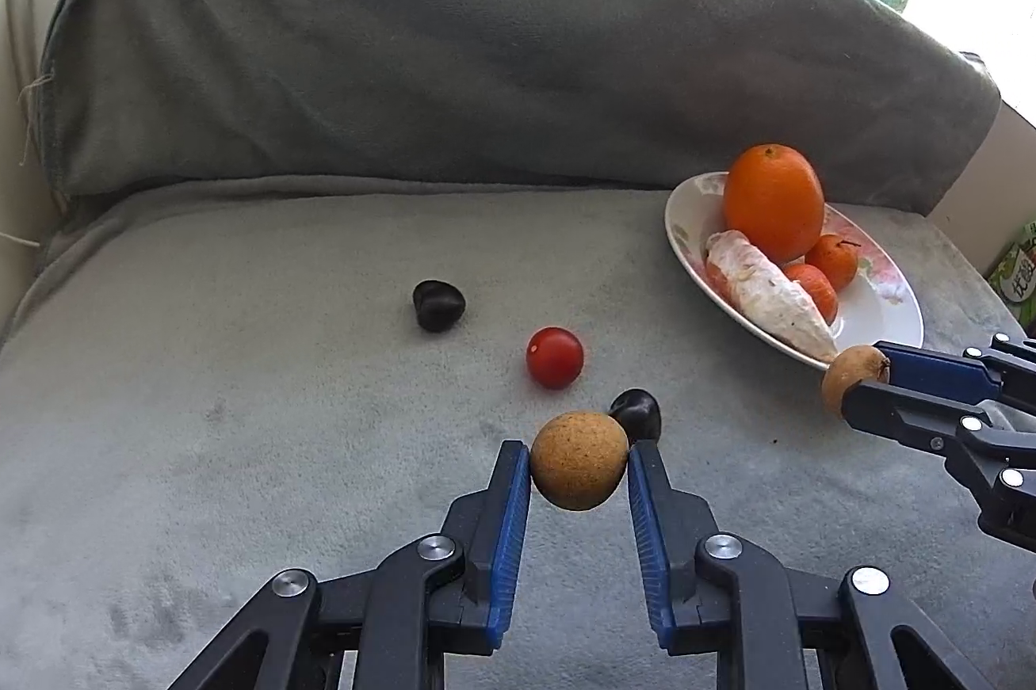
Putting the brown fruit near (x=859, y=363) and the small red tomato near (x=556, y=356) in a lunchbox without changing their sideways order in the image, on which side does the small red tomato near (x=556, y=356) end up: right or left? Answer: Left.
Slicing the image top to bottom at a point between the small red tomato near (x=556, y=356) and the brown fruit near (x=859, y=363), would the brown fruit near (x=859, y=363) be in the right or left half? Answer: Right.
